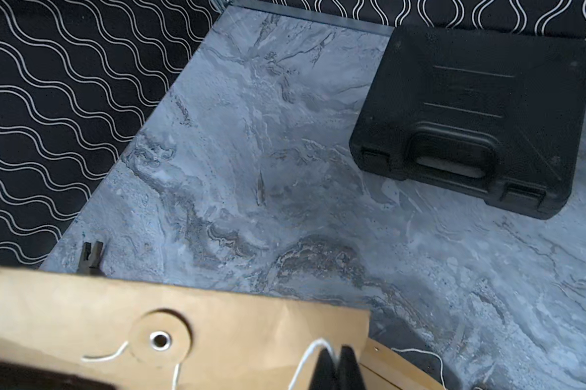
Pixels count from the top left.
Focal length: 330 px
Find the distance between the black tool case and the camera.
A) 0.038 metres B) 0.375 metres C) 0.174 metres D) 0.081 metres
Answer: B
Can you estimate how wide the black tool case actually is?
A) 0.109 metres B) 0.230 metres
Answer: B
